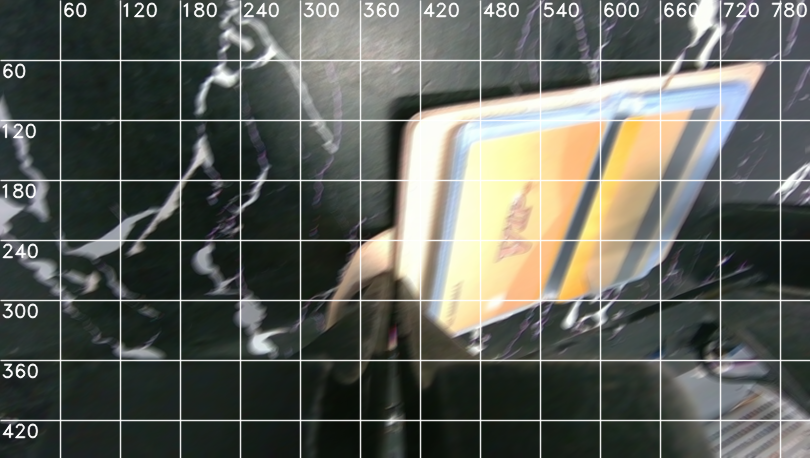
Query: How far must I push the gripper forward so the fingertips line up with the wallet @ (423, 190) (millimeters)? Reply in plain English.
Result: Roughly 7 mm ahead of the tips.
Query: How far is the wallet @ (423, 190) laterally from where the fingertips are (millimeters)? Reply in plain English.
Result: Roughly 10 mm to the right.
